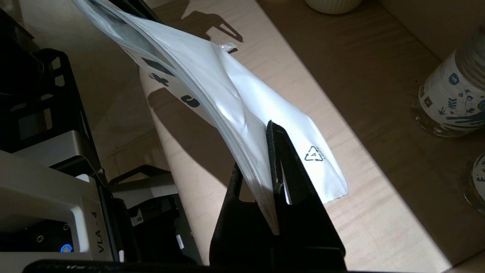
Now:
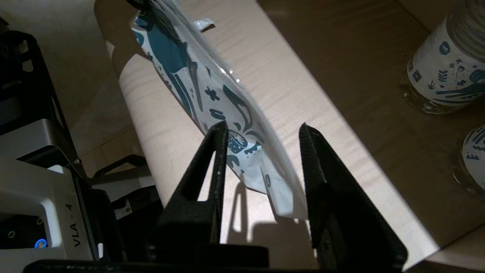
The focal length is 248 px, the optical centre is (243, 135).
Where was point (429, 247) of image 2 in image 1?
[442, 264]
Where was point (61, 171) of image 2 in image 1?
[87, 180]
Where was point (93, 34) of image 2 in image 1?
[111, 48]
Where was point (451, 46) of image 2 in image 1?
[459, 78]
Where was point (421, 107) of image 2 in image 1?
[432, 130]
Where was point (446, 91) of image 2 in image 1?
[455, 117]
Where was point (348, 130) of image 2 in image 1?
[362, 150]
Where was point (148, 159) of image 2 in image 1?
[174, 173]
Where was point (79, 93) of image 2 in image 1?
[96, 104]
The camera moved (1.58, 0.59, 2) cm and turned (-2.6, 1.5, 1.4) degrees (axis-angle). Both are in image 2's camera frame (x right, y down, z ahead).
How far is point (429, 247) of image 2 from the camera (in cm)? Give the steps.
Same point in image 1: (442, 264)
Lens distortion: small
Corrected for the turn = (442, 264) rotated by (2.6, -1.5, -1.4) degrees = (430, 243)
Disparity in y = 243 - 247 = -4 px, too small to triangulate
Depth by eye ≈ 20.5 cm
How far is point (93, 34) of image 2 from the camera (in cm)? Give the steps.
Same point in image 1: (111, 48)
Lens distortion: small
Corrected for the turn = (111, 48) rotated by (2.6, -1.5, -1.4) degrees = (98, 37)
Disparity in x = 98 - 93 = 5 px, too small to triangulate
Depth by eye ≈ 135.4 cm
